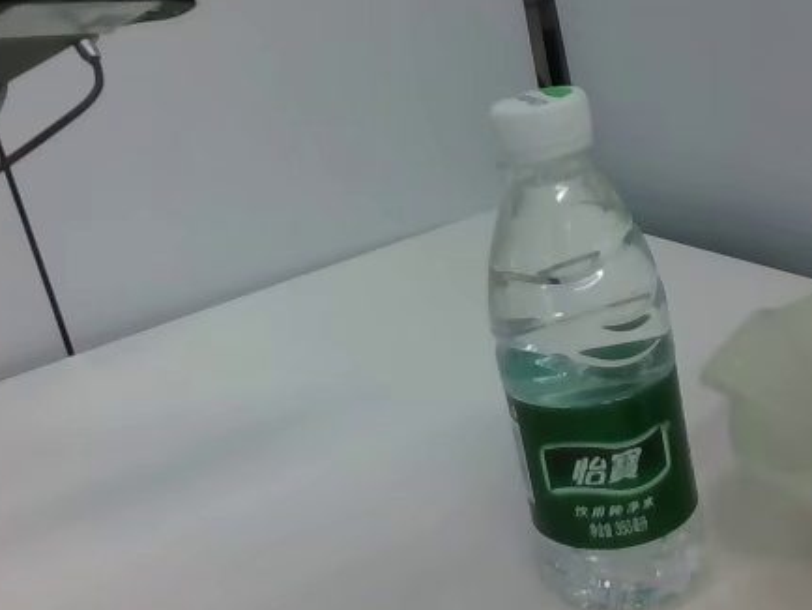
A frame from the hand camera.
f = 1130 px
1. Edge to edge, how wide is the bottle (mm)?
58
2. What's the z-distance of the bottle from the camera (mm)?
364
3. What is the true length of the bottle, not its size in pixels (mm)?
179
